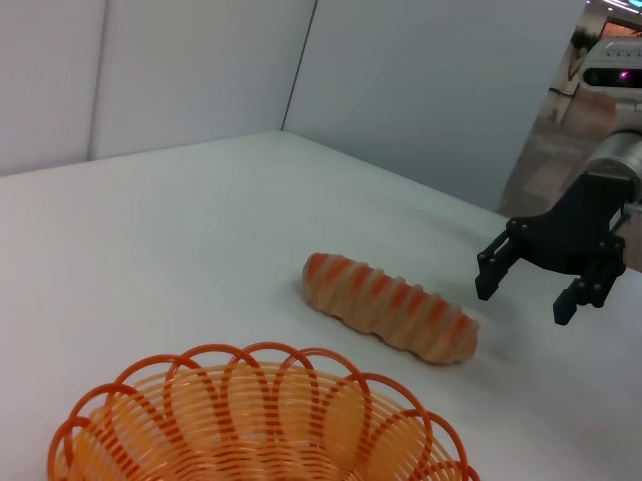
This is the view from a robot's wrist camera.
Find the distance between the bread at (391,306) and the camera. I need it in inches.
17.5 in

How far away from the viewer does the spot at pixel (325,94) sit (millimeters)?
946 mm

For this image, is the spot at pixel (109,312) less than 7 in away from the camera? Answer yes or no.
no

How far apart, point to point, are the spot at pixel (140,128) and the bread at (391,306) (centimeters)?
36.5 cm

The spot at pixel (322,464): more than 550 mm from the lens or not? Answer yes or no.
no

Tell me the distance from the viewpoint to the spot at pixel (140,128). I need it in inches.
25.9 in

